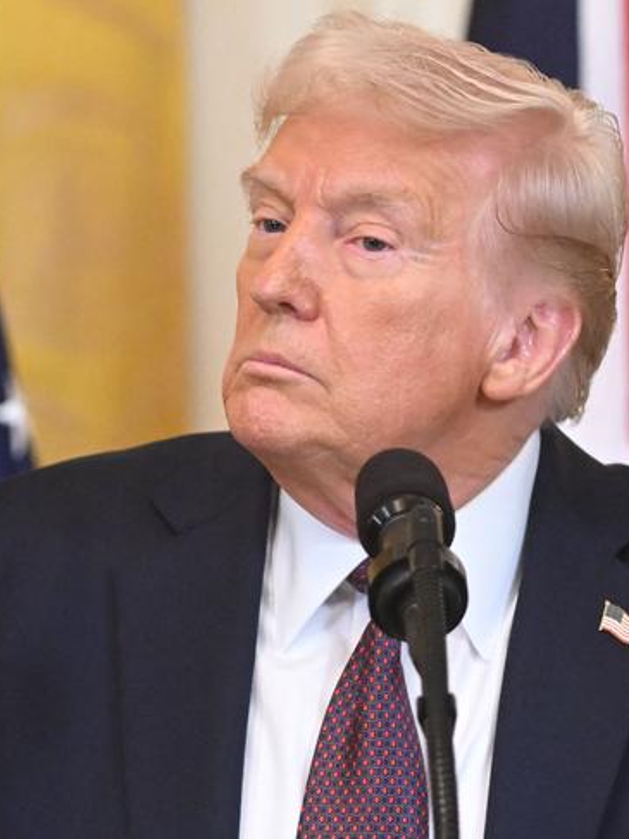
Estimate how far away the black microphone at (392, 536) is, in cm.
291.3
